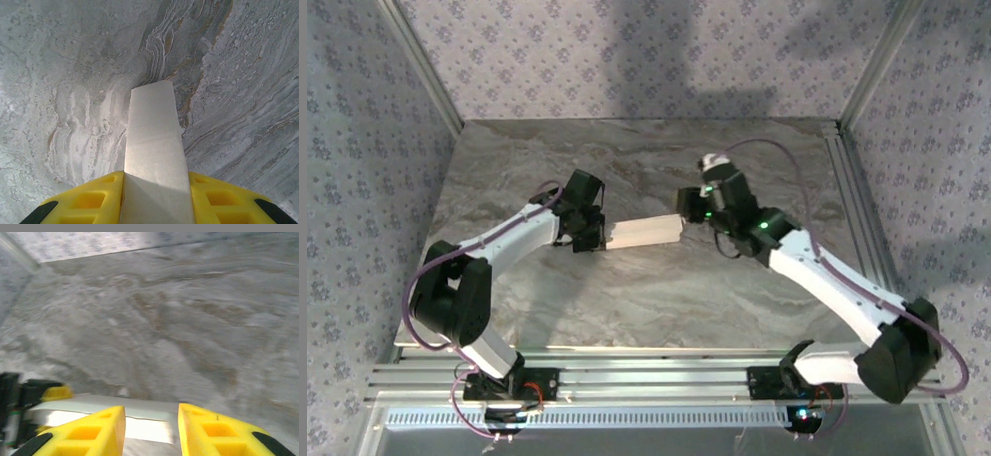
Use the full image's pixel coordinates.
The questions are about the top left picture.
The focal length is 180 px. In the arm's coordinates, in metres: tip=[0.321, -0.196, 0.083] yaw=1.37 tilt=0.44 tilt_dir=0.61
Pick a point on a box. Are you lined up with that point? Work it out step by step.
Box: pixel (153, 135)
Where the gripper would land: (125, 100)
Error right in the image ≈ 0.005 m
Error up in the image ≈ 0.015 m (as if seen from straight overhead; perspective puts the point's pixel below the landing spot)
Image right, in the arm's axes = (cos(yaw), sin(yaw)) = (cos(1.37), sin(1.37)) = (0.199, 0.980)
Image up, in the arm's axes = (-sin(yaw), cos(yaw)) = (-0.980, 0.199)
Move = error right × image right + error up × image up = 0.005 × (0.199, 0.980) + 0.015 × (-0.980, 0.199) = (-0.014, 0.008) m
New position = tip + move = (0.321, -0.196) + (-0.014, 0.008) = (0.307, -0.188) m
Distance to move = √((-0.014)² + 0.008²) = 0.016 m
Lined up (within 0.02 m)? 0.016 < 0.02, so yes
